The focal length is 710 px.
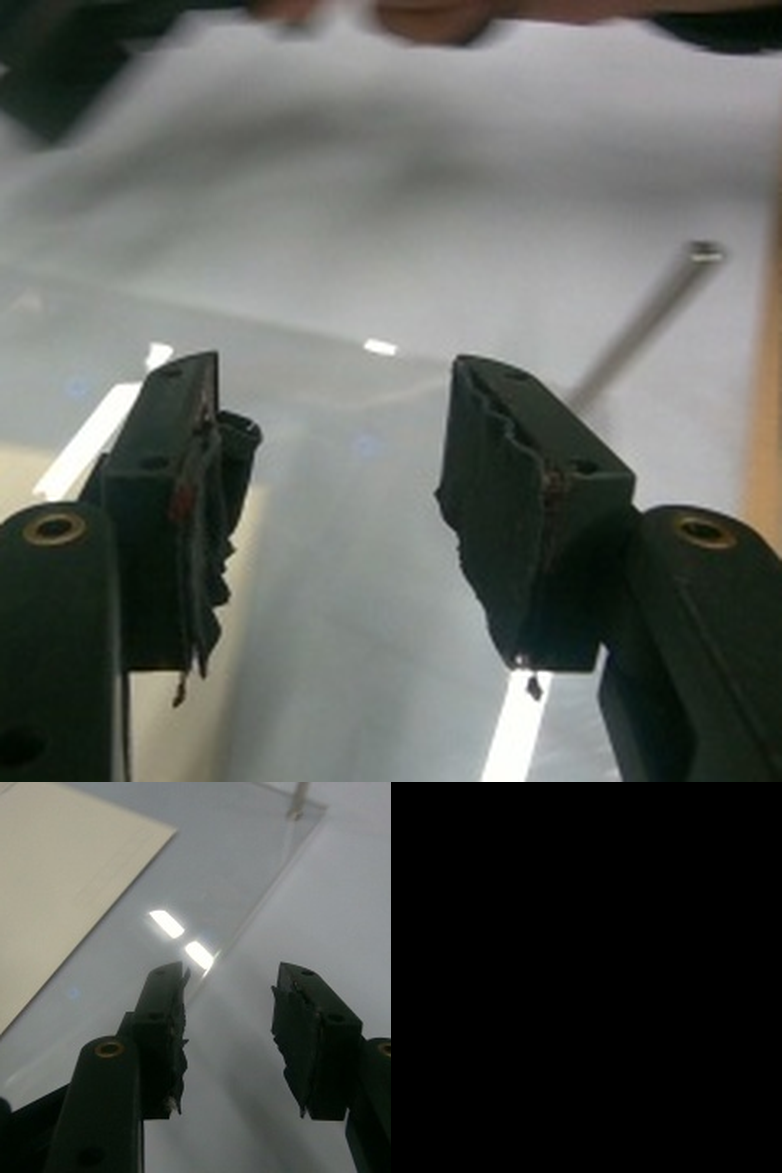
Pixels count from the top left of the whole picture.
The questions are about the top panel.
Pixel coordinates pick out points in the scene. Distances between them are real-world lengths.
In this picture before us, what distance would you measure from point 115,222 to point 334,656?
150 millimetres

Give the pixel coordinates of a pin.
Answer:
(660, 311)

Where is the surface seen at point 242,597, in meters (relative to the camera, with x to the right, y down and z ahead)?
(-0.033, 0.046, 0.155)

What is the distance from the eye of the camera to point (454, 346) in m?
0.218

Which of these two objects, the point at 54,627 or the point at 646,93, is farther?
the point at 646,93

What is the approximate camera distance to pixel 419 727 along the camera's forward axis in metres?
0.149

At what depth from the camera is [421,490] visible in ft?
0.605

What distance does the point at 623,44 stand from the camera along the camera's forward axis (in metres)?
0.368

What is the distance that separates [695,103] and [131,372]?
28.8 cm

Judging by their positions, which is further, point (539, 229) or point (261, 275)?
point (539, 229)

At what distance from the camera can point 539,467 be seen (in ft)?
0.261

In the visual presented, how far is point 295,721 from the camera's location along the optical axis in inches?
5.64

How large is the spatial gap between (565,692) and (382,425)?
0.250 ft

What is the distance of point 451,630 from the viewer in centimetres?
16.4

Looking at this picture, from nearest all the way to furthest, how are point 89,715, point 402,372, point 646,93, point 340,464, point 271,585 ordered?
point 89,715 < point 271,585 < point 340,464 < point 402,372 < point 646,93

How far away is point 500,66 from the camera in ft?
1.079

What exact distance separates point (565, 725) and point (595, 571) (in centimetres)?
9.4

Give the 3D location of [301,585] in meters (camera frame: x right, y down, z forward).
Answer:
(-0.021, 0.044, 0.161)
